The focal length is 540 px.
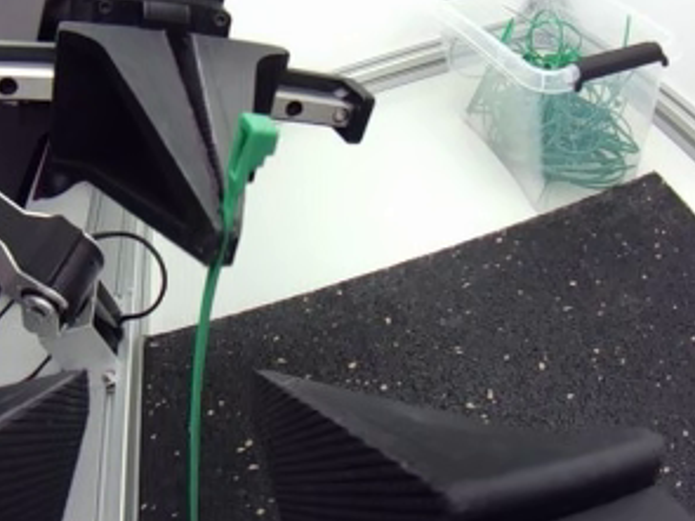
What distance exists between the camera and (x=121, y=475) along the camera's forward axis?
1.240 ft

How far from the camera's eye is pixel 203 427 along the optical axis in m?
0.427

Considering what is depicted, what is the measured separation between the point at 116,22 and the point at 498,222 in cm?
46.5

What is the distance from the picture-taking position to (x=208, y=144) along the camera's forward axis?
12.1 cm

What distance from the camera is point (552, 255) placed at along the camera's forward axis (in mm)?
491

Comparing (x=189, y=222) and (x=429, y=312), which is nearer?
(x=189, y=222)

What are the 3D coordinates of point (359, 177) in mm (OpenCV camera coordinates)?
(16, -98, 646)

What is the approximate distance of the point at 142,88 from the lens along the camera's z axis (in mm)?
119

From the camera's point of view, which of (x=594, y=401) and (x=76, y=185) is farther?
(x=76, y=185)

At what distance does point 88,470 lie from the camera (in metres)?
0.383

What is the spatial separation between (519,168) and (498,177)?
45 mm

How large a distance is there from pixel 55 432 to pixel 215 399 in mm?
367

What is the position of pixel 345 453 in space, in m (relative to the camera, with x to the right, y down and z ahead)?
(0.001, 0.031, 0.082)

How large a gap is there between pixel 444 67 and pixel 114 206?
1.738ft

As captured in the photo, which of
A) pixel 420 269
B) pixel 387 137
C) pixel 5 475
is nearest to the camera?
pixel 5 475

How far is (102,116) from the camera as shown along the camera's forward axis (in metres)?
0.138

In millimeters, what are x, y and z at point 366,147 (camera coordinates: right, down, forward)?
(28, -144, 687)

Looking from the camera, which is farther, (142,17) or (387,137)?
(387,137)

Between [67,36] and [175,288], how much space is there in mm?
465

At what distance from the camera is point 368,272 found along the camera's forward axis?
1.757 feet

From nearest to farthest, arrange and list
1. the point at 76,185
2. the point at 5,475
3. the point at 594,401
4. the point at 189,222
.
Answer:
the point at 5,475 < the point at 189,222 < the point at 594,401 < the point at 76,185

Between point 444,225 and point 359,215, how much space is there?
0.098 m

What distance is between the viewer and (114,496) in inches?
14.35
